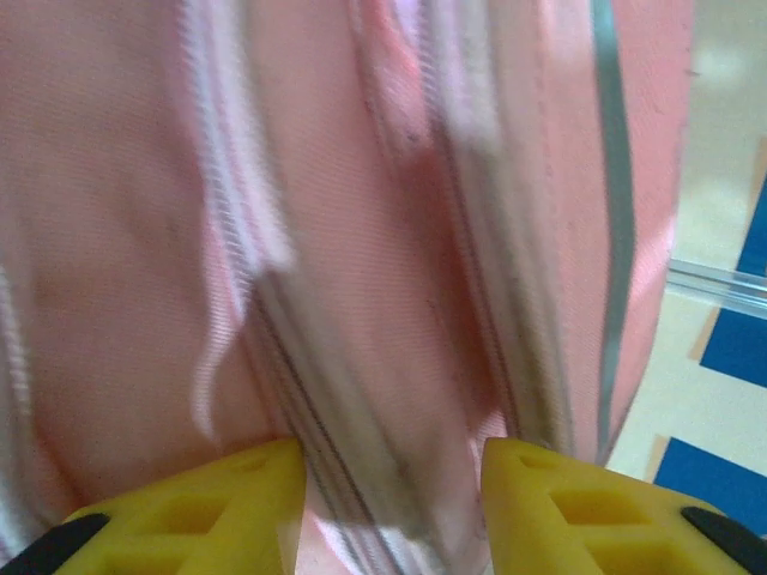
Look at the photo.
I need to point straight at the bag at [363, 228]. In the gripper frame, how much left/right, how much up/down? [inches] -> 0.2 inches left, 1.8 inches up.
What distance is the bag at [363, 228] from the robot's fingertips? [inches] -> 1.8 inches.
